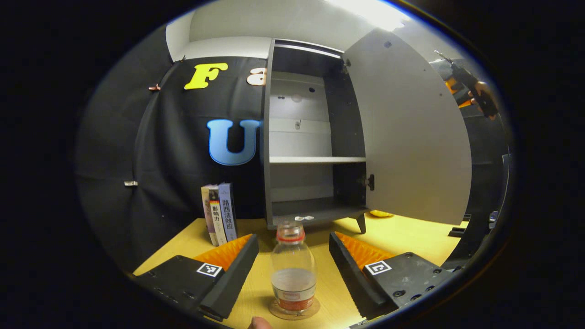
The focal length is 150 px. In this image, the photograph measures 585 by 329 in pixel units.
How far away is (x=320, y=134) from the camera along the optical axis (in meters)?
0.72

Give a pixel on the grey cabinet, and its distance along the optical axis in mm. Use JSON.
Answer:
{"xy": [316, 137], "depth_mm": 717}

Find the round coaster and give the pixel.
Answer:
[294,316]

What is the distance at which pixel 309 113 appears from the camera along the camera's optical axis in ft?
2.35

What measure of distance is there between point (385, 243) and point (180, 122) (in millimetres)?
1206

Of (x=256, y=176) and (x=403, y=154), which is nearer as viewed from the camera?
(x=403, y=154)

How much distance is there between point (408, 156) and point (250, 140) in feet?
2.45

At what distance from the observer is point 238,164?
768 millimetres

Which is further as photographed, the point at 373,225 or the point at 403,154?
the point at 373,225

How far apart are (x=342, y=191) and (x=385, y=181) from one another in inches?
10.26

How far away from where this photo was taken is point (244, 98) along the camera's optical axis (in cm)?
80.0

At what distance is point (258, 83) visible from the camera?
33.14 inches

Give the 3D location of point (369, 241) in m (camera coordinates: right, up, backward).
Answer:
(0.282, -0.304, -0.410)

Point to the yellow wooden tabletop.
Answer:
(406, 235)

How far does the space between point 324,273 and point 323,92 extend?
0.95 meters

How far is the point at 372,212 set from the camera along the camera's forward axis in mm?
641

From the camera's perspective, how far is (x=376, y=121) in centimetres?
40.7

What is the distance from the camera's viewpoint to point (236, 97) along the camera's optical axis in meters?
0.78

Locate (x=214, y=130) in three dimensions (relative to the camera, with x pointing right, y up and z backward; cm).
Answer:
(-43.6, 23.6, -73.2)

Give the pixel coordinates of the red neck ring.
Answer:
(295, 240)

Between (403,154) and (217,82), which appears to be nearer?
(403,154)
